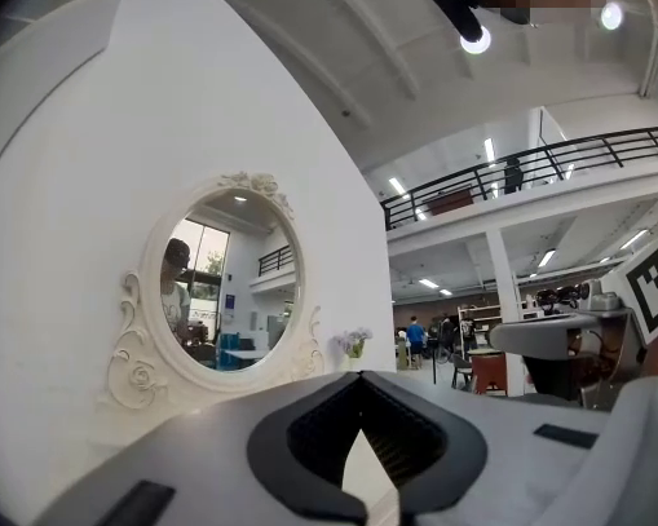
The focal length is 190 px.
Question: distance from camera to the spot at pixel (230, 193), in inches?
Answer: 24.8 in

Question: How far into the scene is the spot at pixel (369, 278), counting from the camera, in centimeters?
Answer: 117.6 cm

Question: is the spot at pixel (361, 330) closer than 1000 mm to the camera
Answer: Yes

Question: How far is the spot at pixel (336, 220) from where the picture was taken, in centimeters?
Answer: 105.4 cm

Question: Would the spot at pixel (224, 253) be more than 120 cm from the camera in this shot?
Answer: No

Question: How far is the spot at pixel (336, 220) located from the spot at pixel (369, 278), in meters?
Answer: 0.408 m

